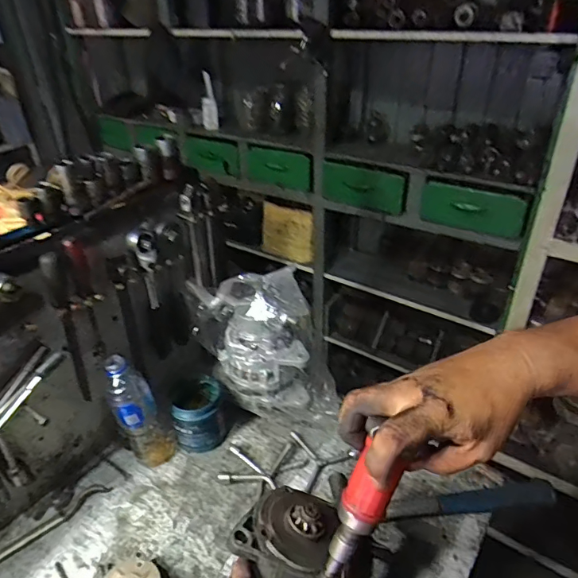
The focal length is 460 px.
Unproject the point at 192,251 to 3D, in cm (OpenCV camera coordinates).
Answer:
(-16.5, -6.4, 77.8)

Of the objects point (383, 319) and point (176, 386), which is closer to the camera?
point (176, 386)

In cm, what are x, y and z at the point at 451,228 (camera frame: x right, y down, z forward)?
(45.3, -16.9, 127.5)

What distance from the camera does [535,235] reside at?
933 millimetres

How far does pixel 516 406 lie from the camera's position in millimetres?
349

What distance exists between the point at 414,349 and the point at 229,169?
0.969 meters

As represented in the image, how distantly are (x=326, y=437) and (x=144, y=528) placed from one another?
0.324m

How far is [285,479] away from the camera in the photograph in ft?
2.409

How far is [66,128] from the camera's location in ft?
7.224

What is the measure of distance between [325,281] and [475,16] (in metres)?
0.911

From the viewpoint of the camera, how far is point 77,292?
24.80 inches

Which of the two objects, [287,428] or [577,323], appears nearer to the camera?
[577,323]

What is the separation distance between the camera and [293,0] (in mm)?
1347

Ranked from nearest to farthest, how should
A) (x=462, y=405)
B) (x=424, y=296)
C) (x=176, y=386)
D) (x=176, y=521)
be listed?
(x=462, y=405), (x=176, y=521), (x=176, y=386), (x=424, y=296)

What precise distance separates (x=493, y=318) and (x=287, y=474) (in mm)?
1021

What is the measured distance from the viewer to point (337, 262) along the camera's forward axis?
5.929ft

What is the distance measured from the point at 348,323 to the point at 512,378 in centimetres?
142.4

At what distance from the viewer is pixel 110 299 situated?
2.330ft

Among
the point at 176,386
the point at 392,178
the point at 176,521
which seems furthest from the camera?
the point at 392,178

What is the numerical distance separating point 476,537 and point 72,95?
2208mm

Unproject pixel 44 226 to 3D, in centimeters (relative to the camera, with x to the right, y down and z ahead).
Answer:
(-31.3, -7.9, 58.2)

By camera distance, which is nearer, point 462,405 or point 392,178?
point 462,405

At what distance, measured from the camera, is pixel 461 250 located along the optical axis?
156.4 centimetres
